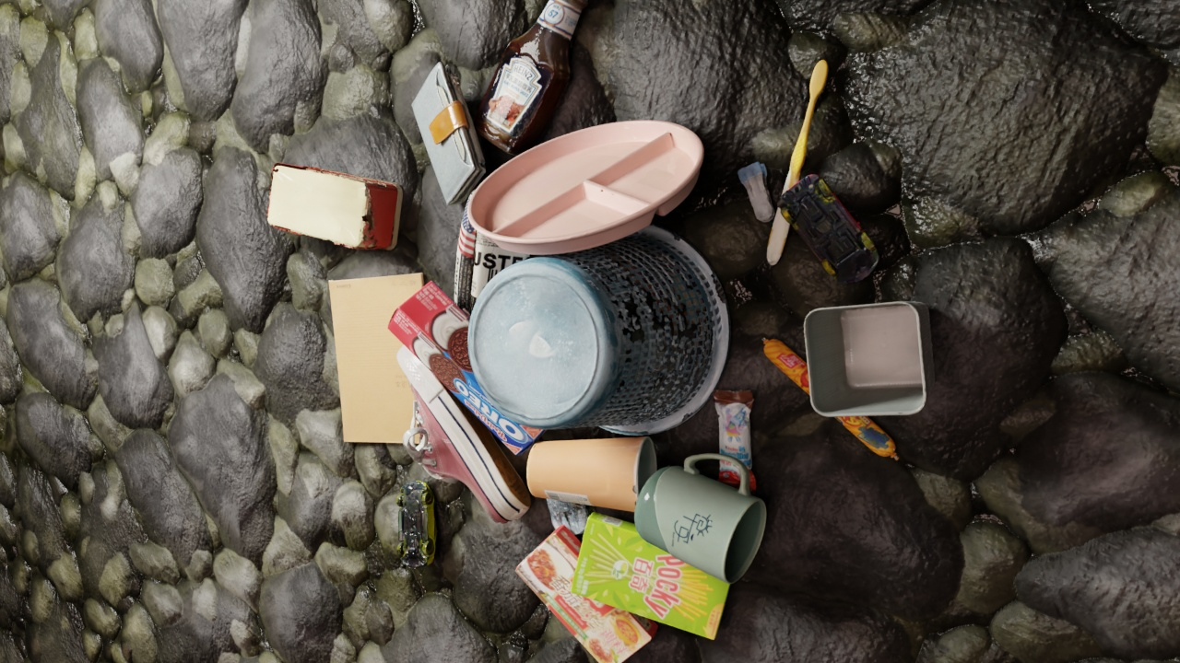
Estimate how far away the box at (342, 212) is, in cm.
103.8
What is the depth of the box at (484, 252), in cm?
95.6
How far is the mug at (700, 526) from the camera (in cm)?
81.5
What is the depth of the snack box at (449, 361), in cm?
92.3
